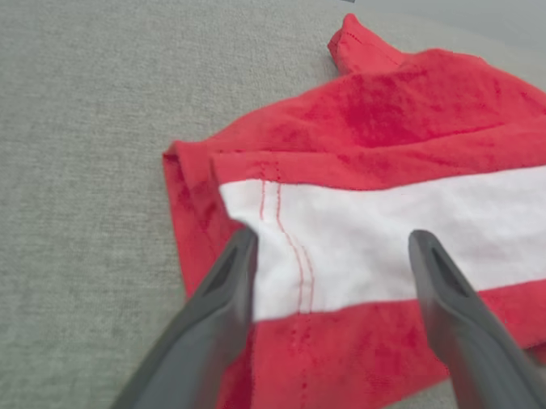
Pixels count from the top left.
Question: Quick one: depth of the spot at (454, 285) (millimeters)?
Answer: 78 millimeters

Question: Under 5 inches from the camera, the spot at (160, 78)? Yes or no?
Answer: no

